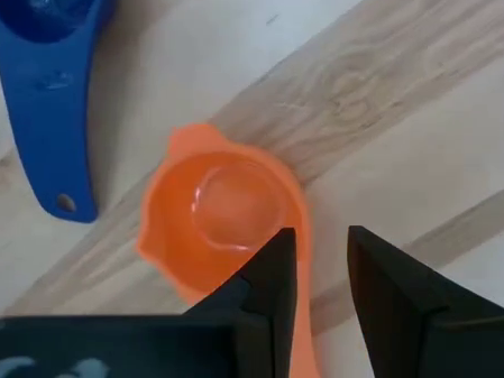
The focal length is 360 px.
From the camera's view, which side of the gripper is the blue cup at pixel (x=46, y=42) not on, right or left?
Right
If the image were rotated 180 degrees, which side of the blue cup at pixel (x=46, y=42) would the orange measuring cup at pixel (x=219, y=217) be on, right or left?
Left
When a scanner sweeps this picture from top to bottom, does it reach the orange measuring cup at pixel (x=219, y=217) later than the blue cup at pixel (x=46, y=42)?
Yes
